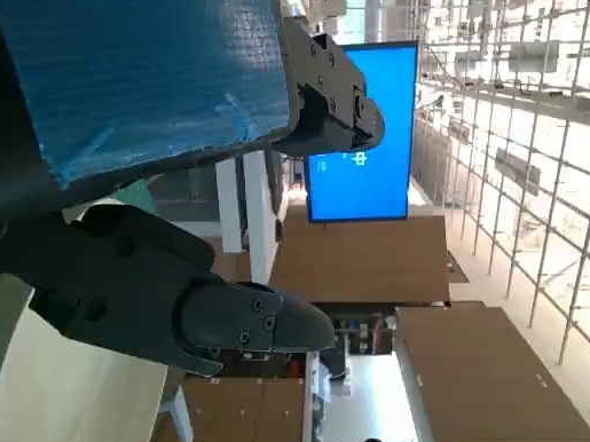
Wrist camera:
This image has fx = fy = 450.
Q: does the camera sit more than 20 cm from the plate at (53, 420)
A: Yes.
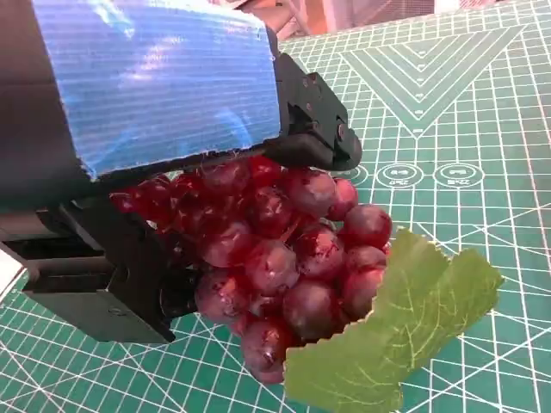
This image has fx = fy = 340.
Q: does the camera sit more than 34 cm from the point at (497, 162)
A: No.
